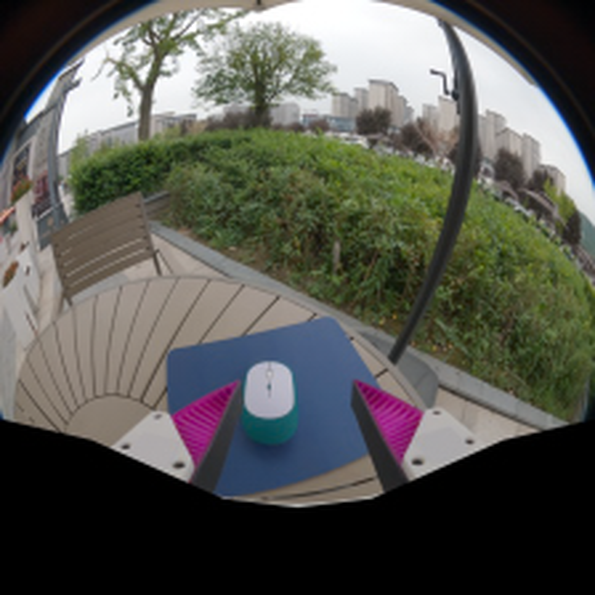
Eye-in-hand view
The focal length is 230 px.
Looking at this photo, what's the depth of the mat located at (306, 373) in cm? A rough figure will do.
Answer:
27
Looking at this photo, what's the depth of the mouse located at (269, 405) in cm? A rough figure will do.
Answer:
19
Looking at this photo, what's the depth of the spot at pixel (460, 402) in cm? A rough figure will do.
Answer:
95
Looking at this photo, what's the depth of the spot at pixel (144, 131) in cm? A rough figure will do.
Answer:
255
Looking at this photo, what's the depth of the spot at pixel (176, 357) in cm? A rough figure will do.
Answer:
27
Looking at this photo, what's the depth of the spot at pixel (128, 405) in cm? A rough figure will do.
Answer:
21
How far is the mat located at (306, 373) located from the mouse located at (269, 405) in cm? A rough figure will do.
Answer:
9
The spot at pixel (288, 482) is how far from the camera in cm? A rough figure will do.
Answer:
17
